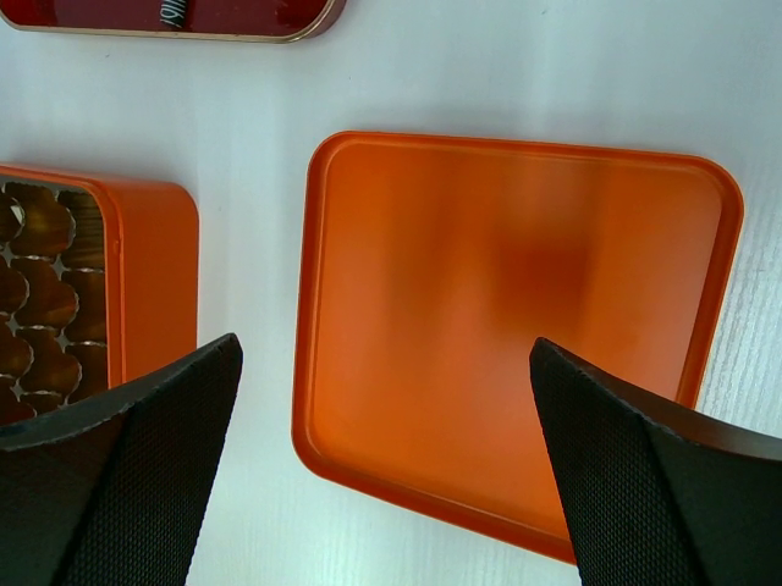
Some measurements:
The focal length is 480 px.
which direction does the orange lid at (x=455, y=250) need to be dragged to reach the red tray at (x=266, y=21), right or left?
left
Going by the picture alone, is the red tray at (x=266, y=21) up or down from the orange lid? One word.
up
